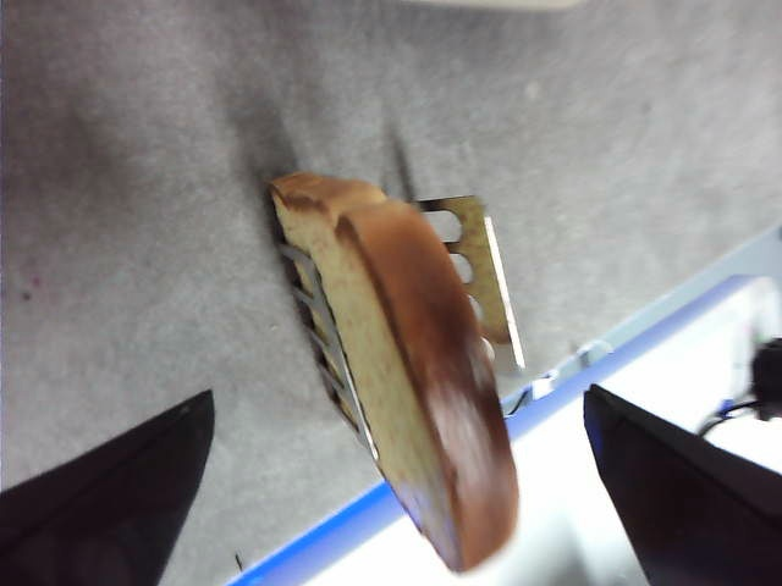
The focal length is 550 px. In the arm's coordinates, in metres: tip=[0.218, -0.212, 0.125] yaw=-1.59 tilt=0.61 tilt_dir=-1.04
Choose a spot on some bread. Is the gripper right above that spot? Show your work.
Bread: pixel (406, 320)
Spot straight below the gripper: (400, 405)
Error right in the picture ≈ -0.012 m
Error up in the picture ≈ 0.023 m
Picture right, in the arm's axes = (cos(yaw), sin(yaw)) = (cos(-1.59), sin(-1.59)) = (-0.019, -1.000)
Picture up, in the arm's axes = (-sin(yaw), cos(yaw)) = (1.000, -0.019)
Move = error right × picture right + error up × picture up = -0.012 × (-0.019, -1.000) + 0.023 × (1.000, -0.019) = (0.023, 0.012) m
New position = tip + move = (0.218, -0.212) + (0.023, 0.012) = (0.241, -0.200) m
Length of the move = √(0.023² + 0.012²) = 0.026 m
Lined up (within 0.02 m)? 0.026 ≥ 0.02, so no
